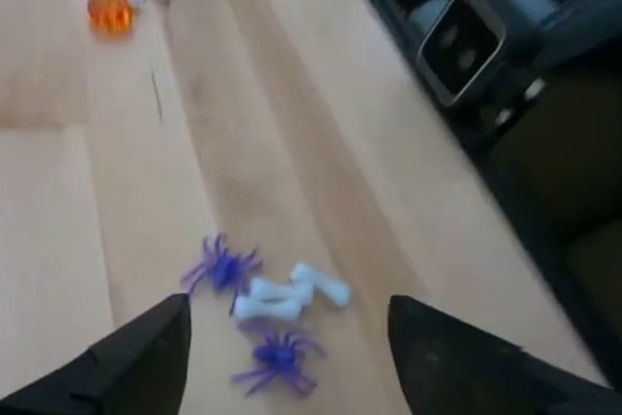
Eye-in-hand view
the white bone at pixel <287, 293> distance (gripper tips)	6.4 cm.
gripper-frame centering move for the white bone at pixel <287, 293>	Right 0.4 cm / down 2.4 cm.
